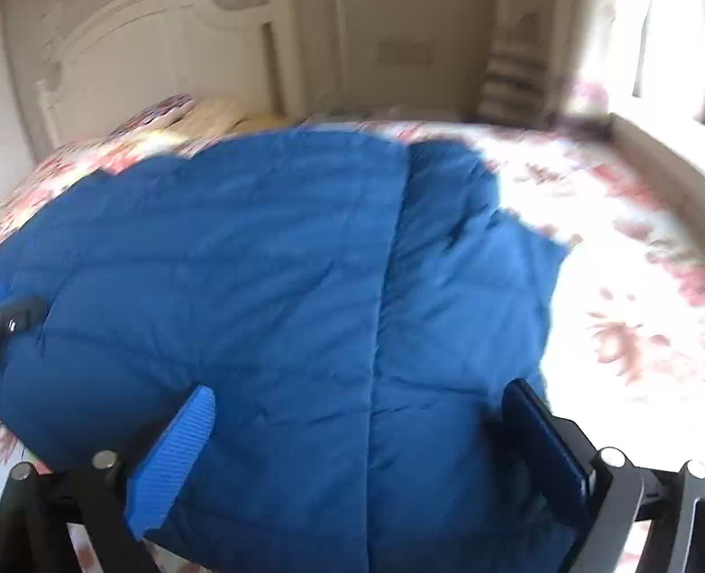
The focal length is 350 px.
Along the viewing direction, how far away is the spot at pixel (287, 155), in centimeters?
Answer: 24.9 centimeters
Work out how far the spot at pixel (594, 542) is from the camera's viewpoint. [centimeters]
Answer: 3.9 centimeters
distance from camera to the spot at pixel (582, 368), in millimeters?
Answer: 144 millimeters
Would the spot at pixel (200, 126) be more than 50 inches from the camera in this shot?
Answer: No
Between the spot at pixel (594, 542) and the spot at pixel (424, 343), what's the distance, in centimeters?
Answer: 9.7 centimeters
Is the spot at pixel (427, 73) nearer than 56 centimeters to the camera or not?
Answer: No
